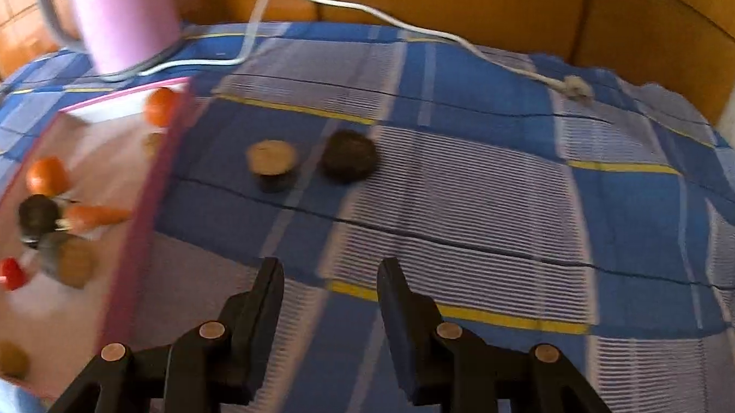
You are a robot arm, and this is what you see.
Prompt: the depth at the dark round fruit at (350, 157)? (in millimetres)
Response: roughly 229mm

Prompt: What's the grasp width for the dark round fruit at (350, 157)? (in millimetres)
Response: roughly 39mm

